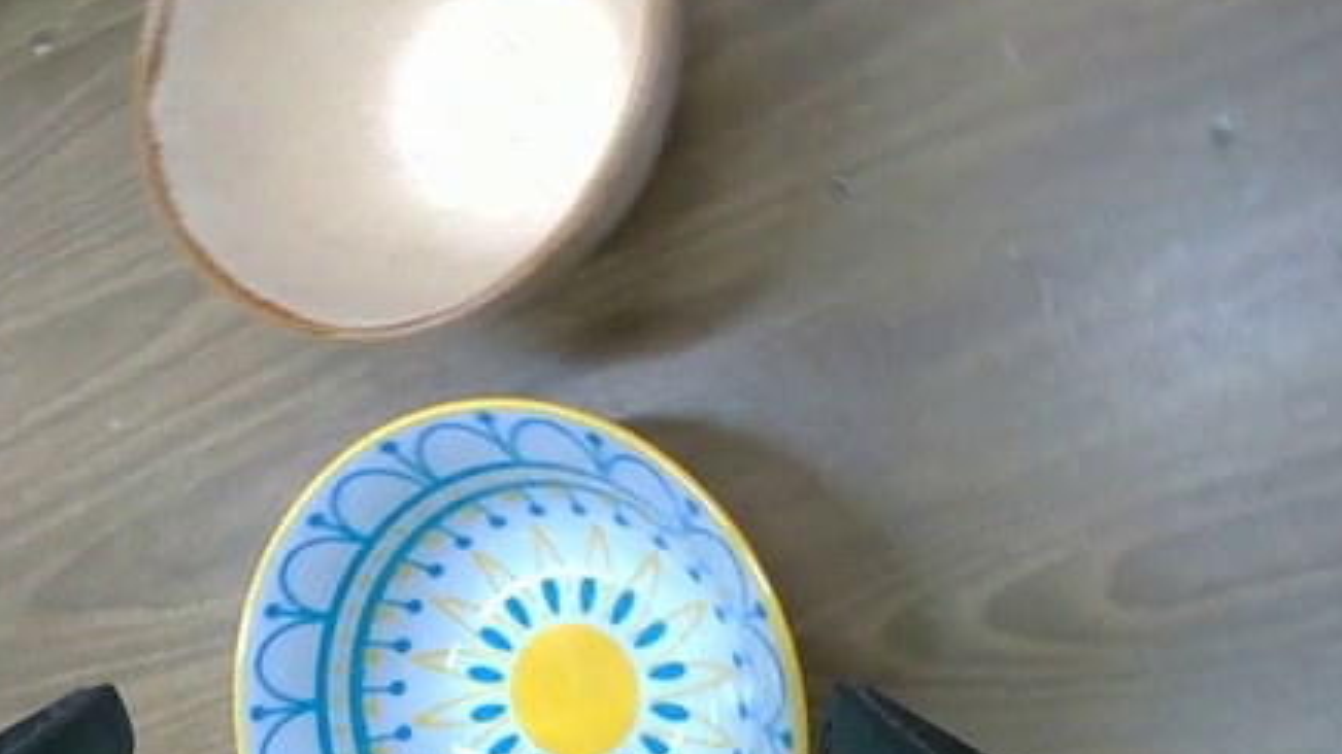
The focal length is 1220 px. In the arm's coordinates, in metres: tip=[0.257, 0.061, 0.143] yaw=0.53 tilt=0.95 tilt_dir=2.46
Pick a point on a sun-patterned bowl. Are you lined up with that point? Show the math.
Sun-patterned bowl: at (521, 696)
Spot straight below the gripper: (731, 647)
Offset right in the image ≈ -0.052 m
Offset up in the image ≈ -0.014 m
Image right, in the arm's axes = (cos(yaw), sin(yaw)) = (cos(0.53), sin(0.53)) = (0.863, 0.506)
Image up, in the arm's axes = (-sin(yaw), cos(yaw)) = (-0.506, 0.863)
Move = offset right × image right + offset up × image up = -0.052 × (0.863, 0.506) + (-0.014) × (-0.506, 0.863) = (-0.038, -0.038) m
New position = tip + move = (0.257, 0.061) + (-0.038, -0.038) = (0.219, 0.023) m
Distance to move = √((-0.038)² + (-0.038)²) = 0.054 m
Lined up (within 0.02 m)? 0.054 ≥ 0.02, so no
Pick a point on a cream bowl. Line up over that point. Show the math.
Cream bowl: at (409, 54)
Spot straight below the gripper: (731, 647)
Offset right in the image ≈ -0.075 m
Offset up in the image ≈ 0.135 m
Image right, in the arm's axes = (cos(yaw), sin(yaw)) = (cos(0.53), sin(0.53)) = (0.863, 0.506)
Image up, in the arm's axes = (-sin(yaw), cos(yaw)) = (-0.506, 0.863)
Move = offset right × image right + offset up × image up = -0.075 × (0.863, 0.506) + 0.135 × (-0.506, 0.863) = (-0.133, 0.079) m
New position = tip + move = (0.257, 0.061) + (-0.133, 0.079) = (0.124, 0.140) m
Distance to move = √((-0.133)² + 0.079²) = 0.155 m
Lined up to begin with (within 0.02 m)? 0.155 ≥ 0.02, so no
